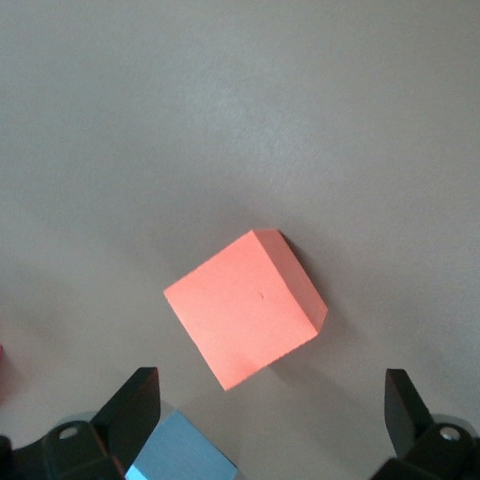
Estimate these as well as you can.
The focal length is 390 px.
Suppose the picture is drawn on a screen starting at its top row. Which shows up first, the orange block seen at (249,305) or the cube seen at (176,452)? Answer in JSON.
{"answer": "the orange block"}
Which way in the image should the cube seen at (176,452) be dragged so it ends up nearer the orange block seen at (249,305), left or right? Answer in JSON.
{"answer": "right"}
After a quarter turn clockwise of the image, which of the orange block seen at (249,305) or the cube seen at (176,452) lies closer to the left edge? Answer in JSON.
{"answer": "the cube"}
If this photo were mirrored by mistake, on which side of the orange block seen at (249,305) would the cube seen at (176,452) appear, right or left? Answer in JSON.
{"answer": "right"}
